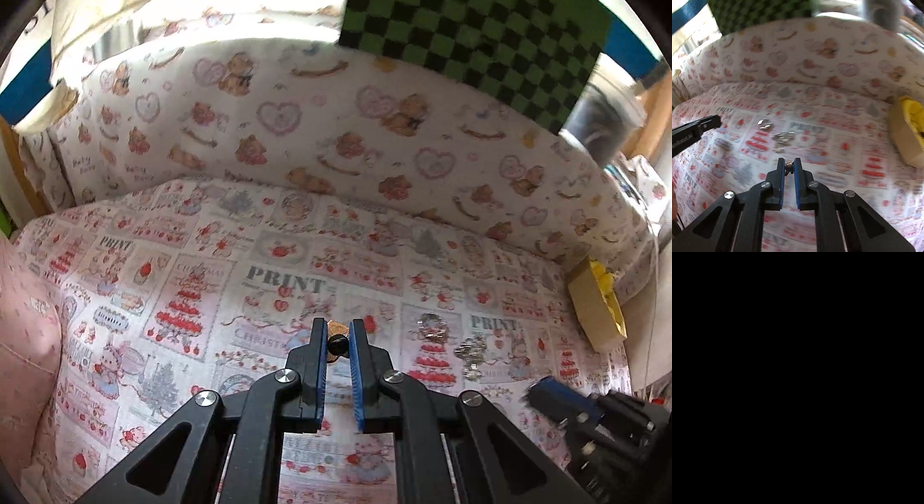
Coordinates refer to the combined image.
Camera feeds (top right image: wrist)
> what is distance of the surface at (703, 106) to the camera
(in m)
0.250
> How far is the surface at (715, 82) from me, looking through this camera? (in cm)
29.4
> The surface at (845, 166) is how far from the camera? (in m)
0.140
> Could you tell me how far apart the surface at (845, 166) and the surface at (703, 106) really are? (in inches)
14.1
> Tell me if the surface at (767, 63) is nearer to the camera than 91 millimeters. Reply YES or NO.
NO
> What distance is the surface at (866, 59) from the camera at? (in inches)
5.9
